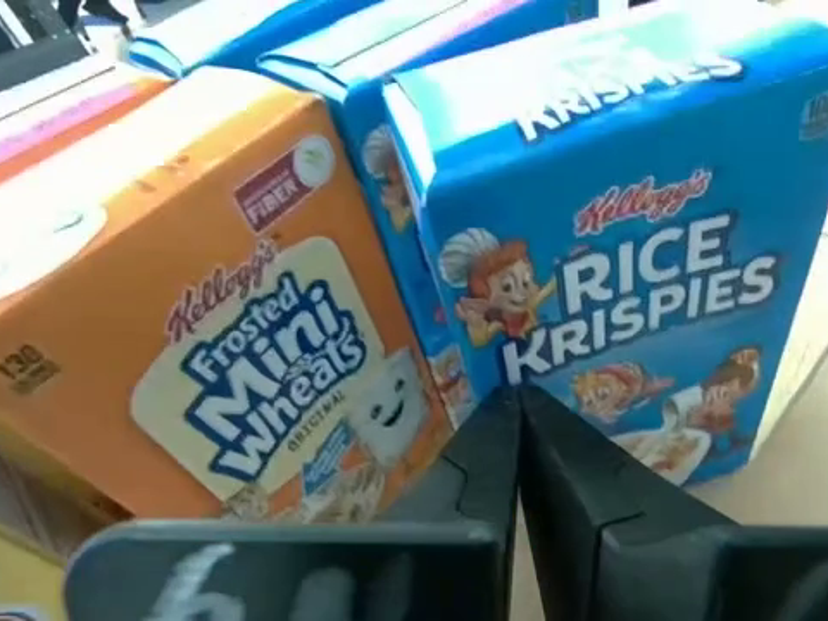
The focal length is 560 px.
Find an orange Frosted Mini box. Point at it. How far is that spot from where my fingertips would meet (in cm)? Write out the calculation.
Where the fingertips would meet: at (522, 413), depth ≈ 11.0 cm
Orange Frosted Mini box: at (163, 313), depth ≈ 9.4 cm
Forward = object depth - fingertip depth = 9.4 - 11.0 = -1.6 cm
Right of the fingertips ≈ -6.2 cm
Down from the fingertips ≈ -1.9 cm
Distance = √(forward² + right² + down²) = √((-1.6)² + (-6.2)² + (-1.9)²) = 6.7 cm
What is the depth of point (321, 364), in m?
0.126
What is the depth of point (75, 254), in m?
0.082
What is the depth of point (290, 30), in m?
0.148
